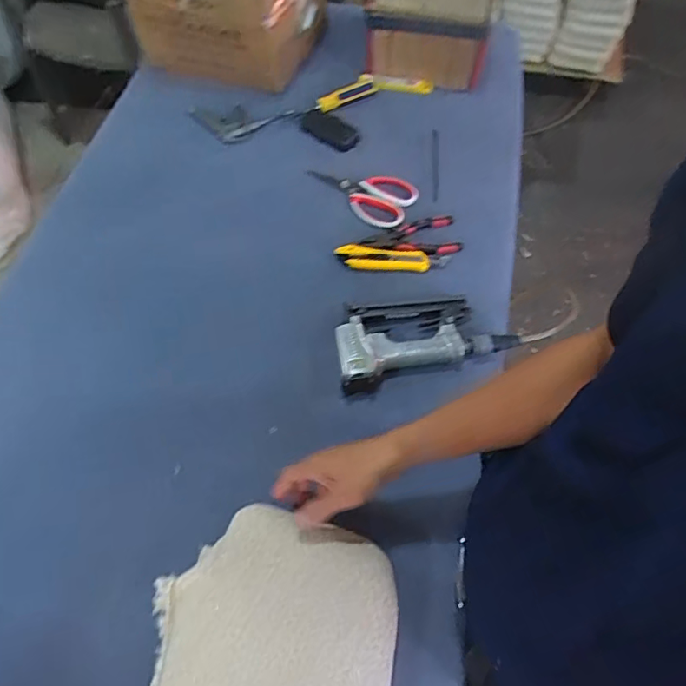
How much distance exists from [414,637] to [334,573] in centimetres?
12.2

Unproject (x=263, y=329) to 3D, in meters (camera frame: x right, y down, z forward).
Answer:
(-0.117, -0.020, 0.771)

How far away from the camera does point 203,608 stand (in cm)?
53.7

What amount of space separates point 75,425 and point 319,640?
0.483m

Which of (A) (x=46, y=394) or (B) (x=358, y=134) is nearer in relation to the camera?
(A) (x=46, y=394)

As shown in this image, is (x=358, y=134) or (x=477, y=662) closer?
(x=477, y=662)

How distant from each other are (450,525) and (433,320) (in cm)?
27.6

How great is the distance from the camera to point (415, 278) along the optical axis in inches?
30.80

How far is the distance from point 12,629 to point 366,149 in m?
0.872

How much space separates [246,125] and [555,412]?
0.745m

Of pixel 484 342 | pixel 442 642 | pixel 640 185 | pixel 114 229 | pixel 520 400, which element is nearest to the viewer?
pixel 520 400

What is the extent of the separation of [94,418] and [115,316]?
0.513 feet

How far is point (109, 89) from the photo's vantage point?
2.006 metres

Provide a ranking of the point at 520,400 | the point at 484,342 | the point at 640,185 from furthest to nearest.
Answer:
1. the point at 640,185
2. the point at 484,342
3. the point at 520,400

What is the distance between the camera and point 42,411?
2.511 ft

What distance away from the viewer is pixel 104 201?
85.5cm

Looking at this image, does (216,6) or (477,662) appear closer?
(477,662)

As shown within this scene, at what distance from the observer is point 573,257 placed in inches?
67.13

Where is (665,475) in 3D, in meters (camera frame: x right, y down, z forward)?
(0.147, 0.060, 0.239)

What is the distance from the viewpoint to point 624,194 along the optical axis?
1.738m

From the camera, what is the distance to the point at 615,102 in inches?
71.72

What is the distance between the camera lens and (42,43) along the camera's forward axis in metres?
1.683

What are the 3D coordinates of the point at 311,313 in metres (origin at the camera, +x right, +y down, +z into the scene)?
(-0.047, -0.044, 0.770)
